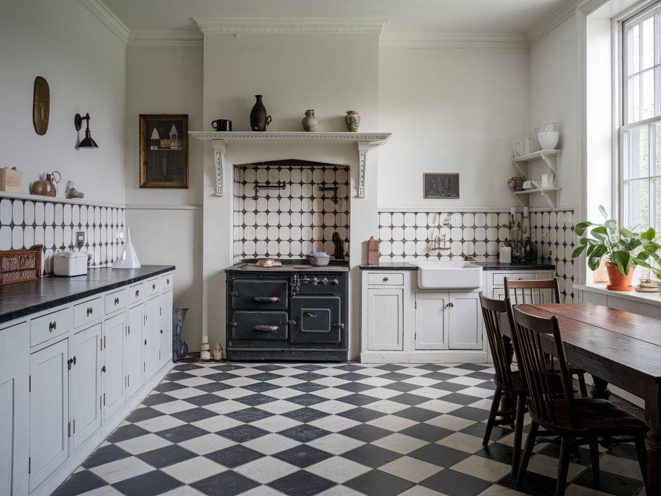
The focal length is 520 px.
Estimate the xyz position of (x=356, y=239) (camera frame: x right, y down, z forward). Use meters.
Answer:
(0.26, -0.08, 5.29)

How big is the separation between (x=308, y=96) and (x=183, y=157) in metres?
1.44

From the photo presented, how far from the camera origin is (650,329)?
2.70 metres

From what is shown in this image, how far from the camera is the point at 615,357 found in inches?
83.2

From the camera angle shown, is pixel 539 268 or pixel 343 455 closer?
pixel 343 455

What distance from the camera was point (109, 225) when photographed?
503 centimetres

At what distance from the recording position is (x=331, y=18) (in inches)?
202

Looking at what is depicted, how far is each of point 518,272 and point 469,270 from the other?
0.56 meters

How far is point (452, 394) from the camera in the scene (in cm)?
411

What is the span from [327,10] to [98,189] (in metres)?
2.71

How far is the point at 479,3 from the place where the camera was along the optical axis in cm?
477

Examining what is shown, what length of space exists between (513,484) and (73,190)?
3.68 metres

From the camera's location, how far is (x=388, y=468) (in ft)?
9.29

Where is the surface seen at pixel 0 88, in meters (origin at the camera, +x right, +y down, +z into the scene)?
(-2.09, -1.01, 3.31)

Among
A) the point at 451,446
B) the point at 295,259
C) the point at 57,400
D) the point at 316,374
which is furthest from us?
the point at 295,259

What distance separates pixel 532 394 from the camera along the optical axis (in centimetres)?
249

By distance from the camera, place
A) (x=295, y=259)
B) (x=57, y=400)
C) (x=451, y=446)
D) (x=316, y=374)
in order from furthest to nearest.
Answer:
(x=295, y=259), (x=316, y=374), (x=451, y=446), (x=57, y=400)

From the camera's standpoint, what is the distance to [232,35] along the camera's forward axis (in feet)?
17.1

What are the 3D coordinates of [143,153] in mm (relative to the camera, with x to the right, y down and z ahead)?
(-1940, -980, 5434)

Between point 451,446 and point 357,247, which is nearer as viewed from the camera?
point 451,446

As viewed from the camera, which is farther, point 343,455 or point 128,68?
point 128,68

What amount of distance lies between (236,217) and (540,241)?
3.19m

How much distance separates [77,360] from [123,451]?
635mm
